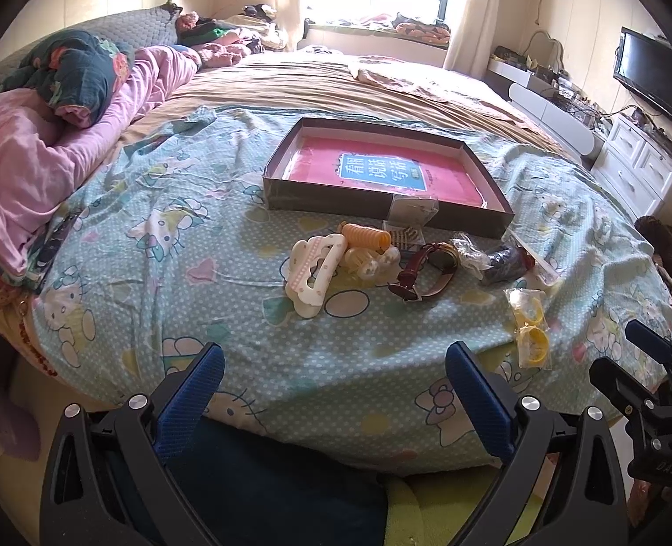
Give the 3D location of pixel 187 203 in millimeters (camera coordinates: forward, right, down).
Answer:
(301, -189, -89)

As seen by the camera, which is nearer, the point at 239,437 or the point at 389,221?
the point at 239,437

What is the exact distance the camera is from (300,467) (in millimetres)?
176

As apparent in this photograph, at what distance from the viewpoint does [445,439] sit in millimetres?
181

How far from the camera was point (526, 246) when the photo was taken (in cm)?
25.9

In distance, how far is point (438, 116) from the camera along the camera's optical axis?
598 mm

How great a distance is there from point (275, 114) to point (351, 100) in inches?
8.97

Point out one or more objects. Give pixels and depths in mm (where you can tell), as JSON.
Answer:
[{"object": "brown watch", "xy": [426, 270]}, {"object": "bed", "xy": [167, 264], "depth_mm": 238}, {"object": "shallow box", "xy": [487, 184], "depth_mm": 344}]

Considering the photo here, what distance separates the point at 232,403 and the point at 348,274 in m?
0.151

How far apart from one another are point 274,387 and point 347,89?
0.828m

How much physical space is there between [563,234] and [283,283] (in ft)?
1.453

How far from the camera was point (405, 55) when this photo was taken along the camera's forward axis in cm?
205.5

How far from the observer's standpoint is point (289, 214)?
0.300 meters

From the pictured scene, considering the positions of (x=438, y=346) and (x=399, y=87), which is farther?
(x=399, y=87)

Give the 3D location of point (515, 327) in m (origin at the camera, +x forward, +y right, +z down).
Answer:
(0.211, 0.169, 0.051)

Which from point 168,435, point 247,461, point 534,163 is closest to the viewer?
point 168,435

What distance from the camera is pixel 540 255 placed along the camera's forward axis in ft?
0.949

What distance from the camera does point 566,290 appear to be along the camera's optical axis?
24.6 cm
